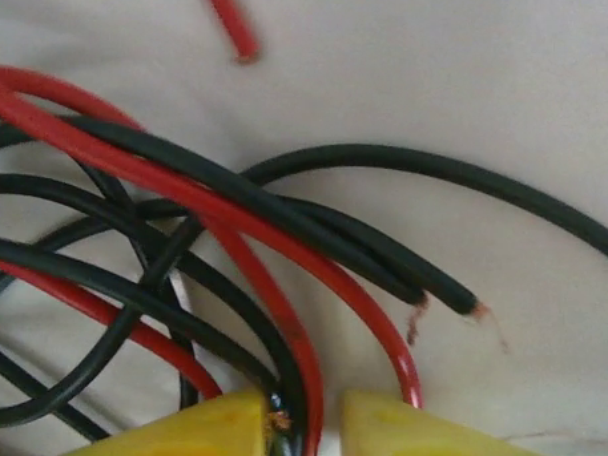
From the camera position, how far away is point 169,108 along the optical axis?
0.077m

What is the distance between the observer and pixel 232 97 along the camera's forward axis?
75mm

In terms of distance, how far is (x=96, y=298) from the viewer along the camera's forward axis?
8.3 cm

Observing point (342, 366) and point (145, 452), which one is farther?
point (342, 366)

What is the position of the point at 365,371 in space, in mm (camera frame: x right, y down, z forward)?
(10, 25, 90)

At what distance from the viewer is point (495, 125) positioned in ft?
0.234

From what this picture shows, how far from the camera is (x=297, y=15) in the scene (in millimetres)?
70

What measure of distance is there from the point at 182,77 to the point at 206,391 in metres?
0.052

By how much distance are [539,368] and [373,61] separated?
55mm

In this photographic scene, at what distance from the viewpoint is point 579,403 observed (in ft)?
0.282

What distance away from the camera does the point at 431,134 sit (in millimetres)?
73

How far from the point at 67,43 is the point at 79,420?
0.225 ft

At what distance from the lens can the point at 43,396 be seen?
90 mm

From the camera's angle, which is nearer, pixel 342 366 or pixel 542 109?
pixel 542 109

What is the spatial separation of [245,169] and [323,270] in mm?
19

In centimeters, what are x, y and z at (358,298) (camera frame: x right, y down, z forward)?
(0.8, 1.1, 7.9)

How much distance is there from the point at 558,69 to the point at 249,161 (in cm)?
4.4

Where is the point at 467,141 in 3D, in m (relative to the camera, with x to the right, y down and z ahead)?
(0.023, -0.012, 0.073)

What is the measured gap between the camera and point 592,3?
0.211 feet
